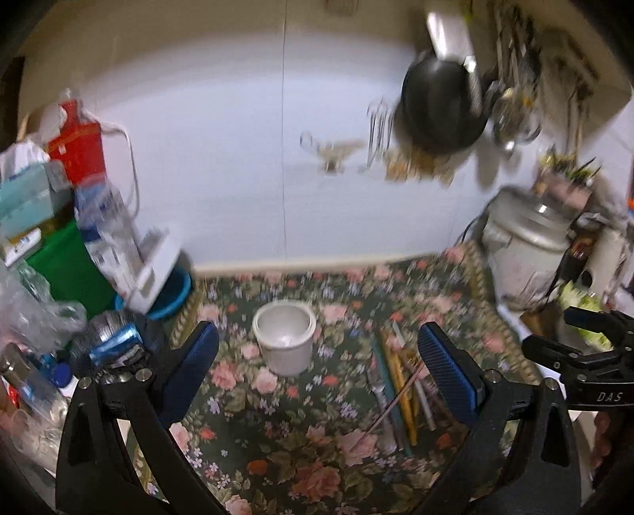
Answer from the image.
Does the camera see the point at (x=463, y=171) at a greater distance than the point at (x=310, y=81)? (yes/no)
yes
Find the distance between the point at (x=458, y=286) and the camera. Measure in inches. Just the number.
21
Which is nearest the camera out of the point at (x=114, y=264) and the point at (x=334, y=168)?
point at (x=114, y=264)
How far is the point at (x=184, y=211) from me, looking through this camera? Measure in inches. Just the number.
18
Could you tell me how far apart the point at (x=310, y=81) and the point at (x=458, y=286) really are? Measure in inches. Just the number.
22
